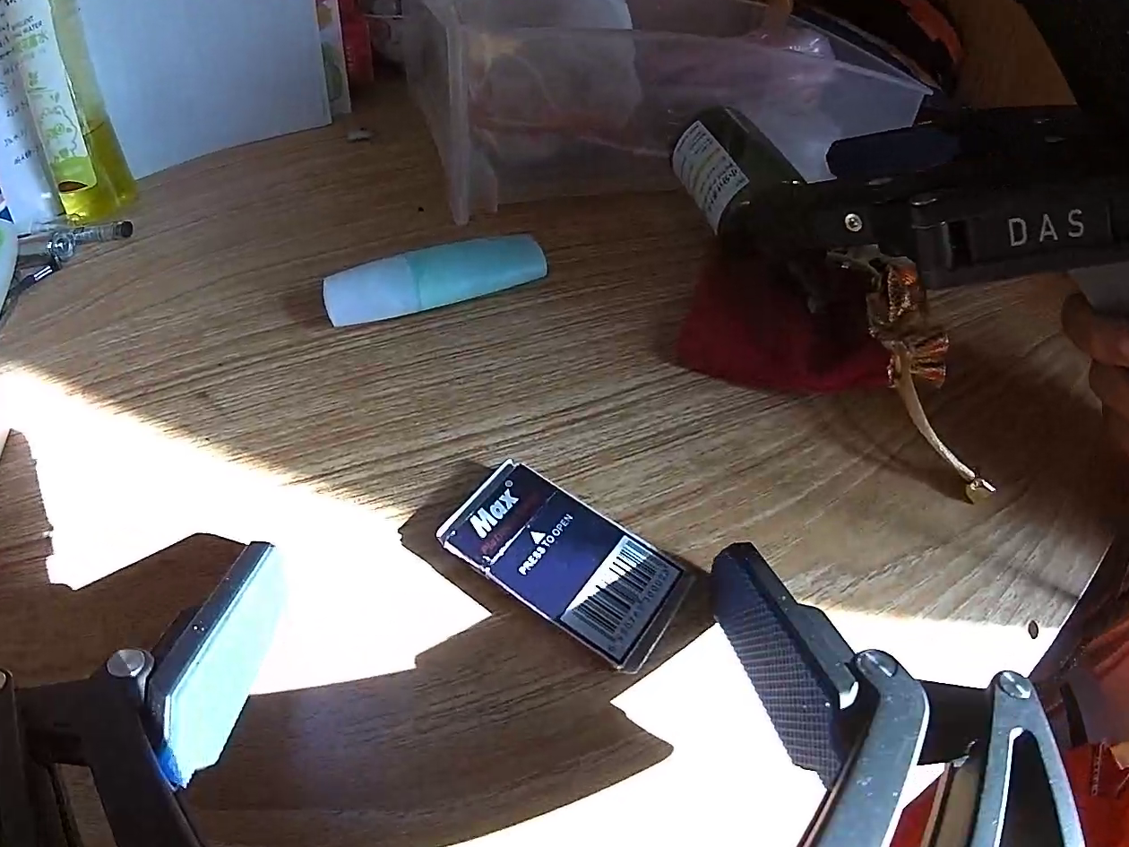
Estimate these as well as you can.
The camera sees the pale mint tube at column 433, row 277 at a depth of 165 mm.
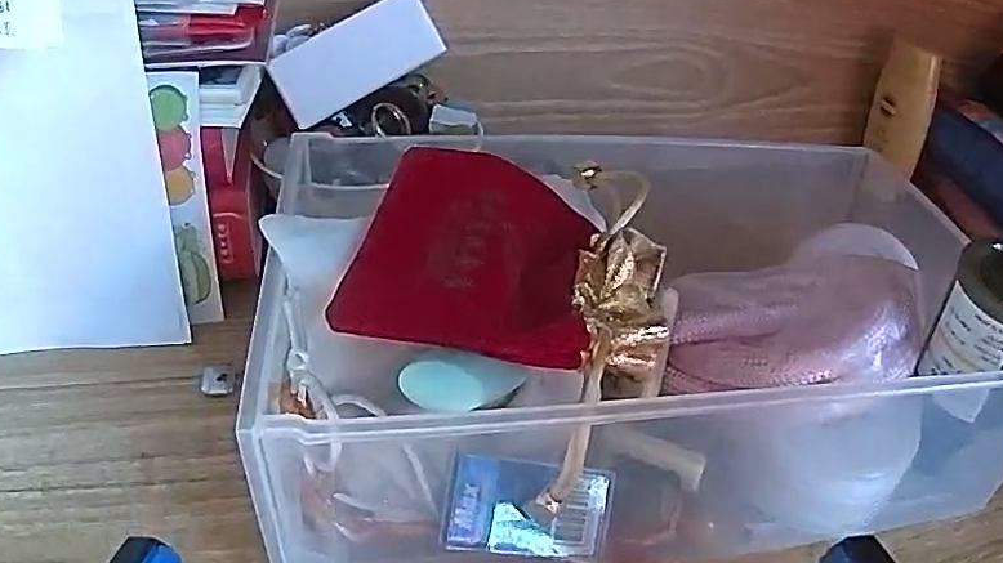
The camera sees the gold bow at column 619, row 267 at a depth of 218 mm.
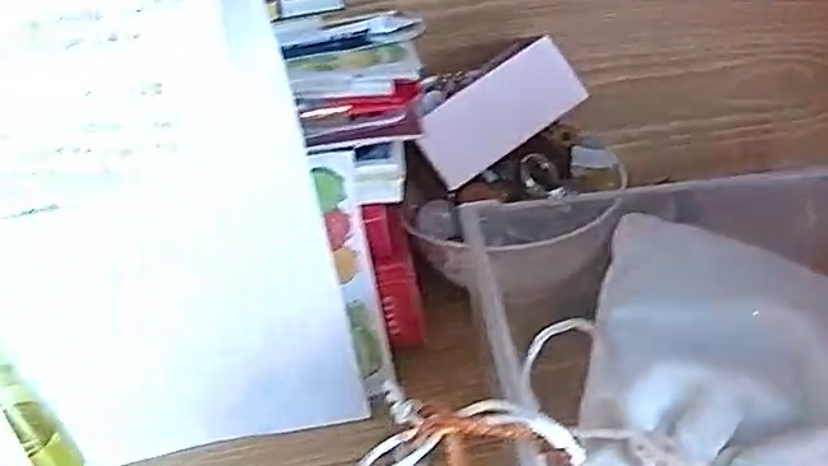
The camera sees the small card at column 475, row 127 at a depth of 316 mm.
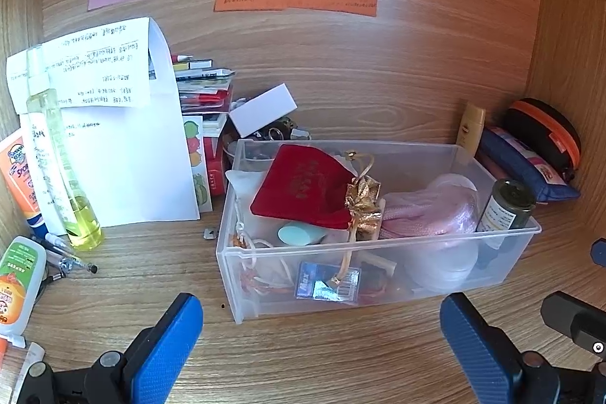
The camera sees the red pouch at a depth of 202 mm.
